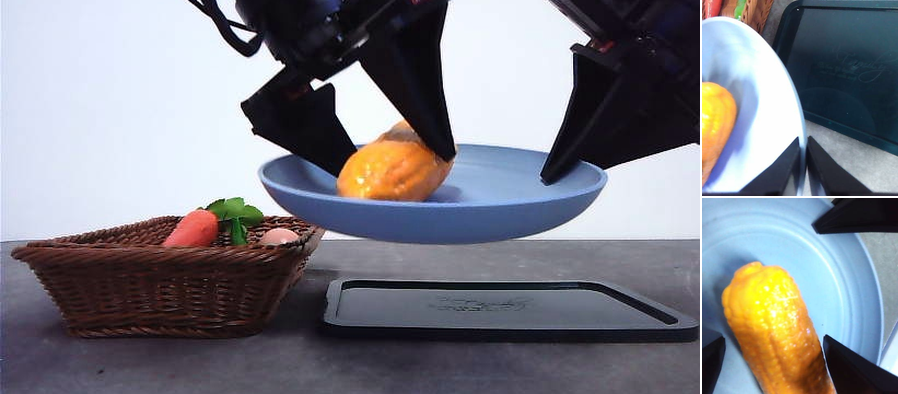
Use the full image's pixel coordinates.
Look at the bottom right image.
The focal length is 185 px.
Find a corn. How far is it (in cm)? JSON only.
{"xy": [774, 332], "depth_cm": 9.7}
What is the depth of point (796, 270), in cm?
16.3
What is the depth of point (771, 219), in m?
0.145
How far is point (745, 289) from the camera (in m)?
0.097
